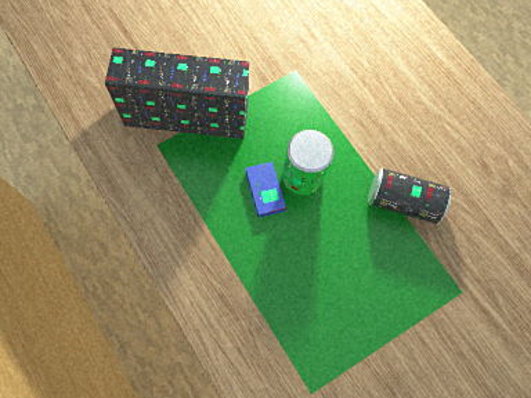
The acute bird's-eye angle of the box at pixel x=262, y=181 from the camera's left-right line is 75 degrees.
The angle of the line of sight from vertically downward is 20 degrees.
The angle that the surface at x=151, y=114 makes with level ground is 90 degrees.
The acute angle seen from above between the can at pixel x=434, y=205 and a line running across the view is 16 degrees.
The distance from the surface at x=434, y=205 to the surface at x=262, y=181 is 288 millimetres.
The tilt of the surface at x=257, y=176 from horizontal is 1 degree.
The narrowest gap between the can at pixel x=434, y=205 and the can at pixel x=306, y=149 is 83 millimetres.
